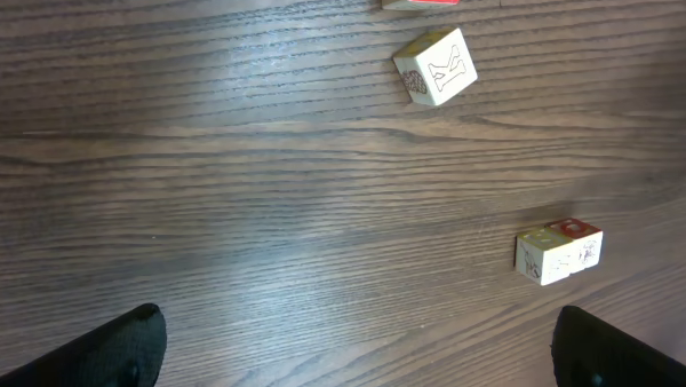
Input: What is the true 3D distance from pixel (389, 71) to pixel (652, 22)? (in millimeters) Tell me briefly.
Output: About 222mm.
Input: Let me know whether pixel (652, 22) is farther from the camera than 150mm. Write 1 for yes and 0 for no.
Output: 1
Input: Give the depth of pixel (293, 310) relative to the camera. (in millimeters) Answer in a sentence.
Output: Pixel (293, 310) sits about 246mm away.
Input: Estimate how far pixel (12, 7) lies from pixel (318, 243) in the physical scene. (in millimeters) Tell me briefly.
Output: Around 181mm, point to point.
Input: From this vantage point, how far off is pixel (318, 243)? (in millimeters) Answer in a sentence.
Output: It's 237mm away.
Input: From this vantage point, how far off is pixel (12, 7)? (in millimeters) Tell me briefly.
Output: 157mm or so.
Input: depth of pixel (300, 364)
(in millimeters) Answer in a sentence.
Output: Its depth is about 261mm.
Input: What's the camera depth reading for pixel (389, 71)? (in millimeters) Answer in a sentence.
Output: I'd estimate 218mm.
